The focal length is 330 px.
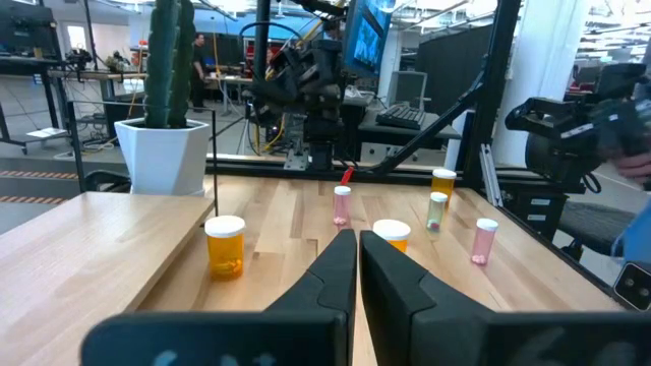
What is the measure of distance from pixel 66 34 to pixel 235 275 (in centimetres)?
410.4

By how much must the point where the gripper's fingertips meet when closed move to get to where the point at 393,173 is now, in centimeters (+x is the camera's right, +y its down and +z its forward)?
(14.7, -5.2, 69.2)

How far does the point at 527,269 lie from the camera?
476 millimetres

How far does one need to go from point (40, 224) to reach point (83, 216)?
0.141 ft

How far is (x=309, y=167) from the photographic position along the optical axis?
2.527ft

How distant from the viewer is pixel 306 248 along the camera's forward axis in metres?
0.46

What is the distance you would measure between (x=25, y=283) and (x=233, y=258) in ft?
0.61

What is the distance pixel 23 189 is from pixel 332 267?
284.3 centimetres

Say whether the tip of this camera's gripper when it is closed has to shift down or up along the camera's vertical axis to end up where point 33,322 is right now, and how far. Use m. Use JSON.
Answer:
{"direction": "down", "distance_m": 0.089}

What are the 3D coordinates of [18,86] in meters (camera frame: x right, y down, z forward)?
(-3.161, -1.022, 3.338)

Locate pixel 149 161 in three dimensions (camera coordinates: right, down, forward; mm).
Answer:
(-297, -43, 544)

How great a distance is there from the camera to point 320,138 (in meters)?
0.72

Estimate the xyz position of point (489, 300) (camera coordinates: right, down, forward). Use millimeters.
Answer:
(198, 139, 401)

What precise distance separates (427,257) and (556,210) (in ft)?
1.96

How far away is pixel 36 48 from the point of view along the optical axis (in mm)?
3056

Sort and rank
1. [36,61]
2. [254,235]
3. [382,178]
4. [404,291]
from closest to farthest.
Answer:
[404,291]
[254,235]
[382,178]
[36,61]

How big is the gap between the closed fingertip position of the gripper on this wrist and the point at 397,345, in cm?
4.5

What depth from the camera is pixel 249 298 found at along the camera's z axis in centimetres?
35.6

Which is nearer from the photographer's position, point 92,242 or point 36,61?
point 92,242

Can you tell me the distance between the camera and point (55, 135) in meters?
3.12

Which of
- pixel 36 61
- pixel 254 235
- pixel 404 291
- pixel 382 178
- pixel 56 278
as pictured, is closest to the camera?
pixel 404 291

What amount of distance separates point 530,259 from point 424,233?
161 millimetres

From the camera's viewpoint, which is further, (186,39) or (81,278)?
(186,39)

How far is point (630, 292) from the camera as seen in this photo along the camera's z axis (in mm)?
431

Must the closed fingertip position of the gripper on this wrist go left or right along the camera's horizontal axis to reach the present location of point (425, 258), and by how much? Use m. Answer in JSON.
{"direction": "right", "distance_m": 0.131}

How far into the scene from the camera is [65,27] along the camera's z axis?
3.22 metres

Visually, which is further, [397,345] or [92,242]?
[92,242]
